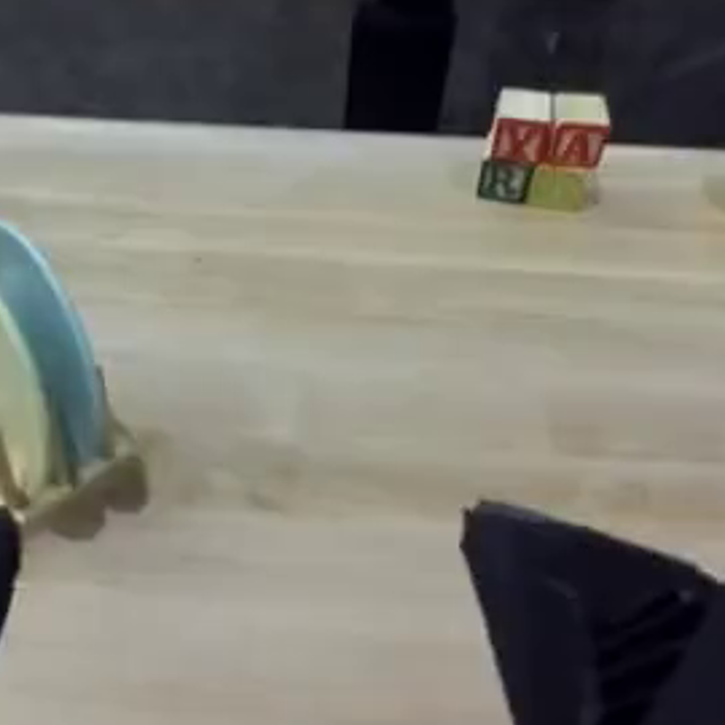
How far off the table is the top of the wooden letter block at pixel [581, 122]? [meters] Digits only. 0.060
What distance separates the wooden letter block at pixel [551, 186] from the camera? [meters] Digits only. 0.595
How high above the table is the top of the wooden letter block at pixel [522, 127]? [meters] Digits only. 0.058
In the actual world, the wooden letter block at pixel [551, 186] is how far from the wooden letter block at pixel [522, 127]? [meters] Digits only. 0.046
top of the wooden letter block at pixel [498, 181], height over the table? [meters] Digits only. 0.021
